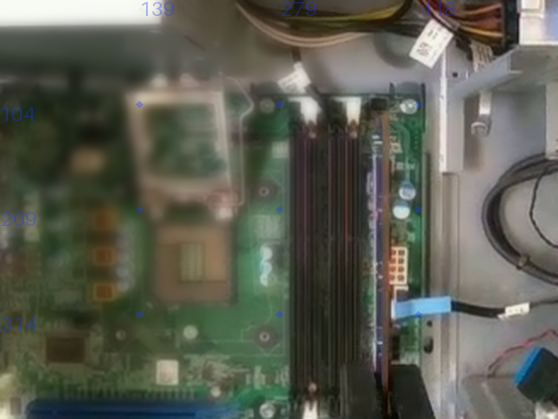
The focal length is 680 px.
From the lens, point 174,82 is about 32 cm away.
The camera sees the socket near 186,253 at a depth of 35 cm.
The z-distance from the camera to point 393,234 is 34 cm.
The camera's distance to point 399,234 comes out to 34 cm.
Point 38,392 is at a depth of 37 cm.
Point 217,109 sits 32 cm from the camera.
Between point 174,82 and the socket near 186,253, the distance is 9 cm.
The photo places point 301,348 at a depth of 35 cm.
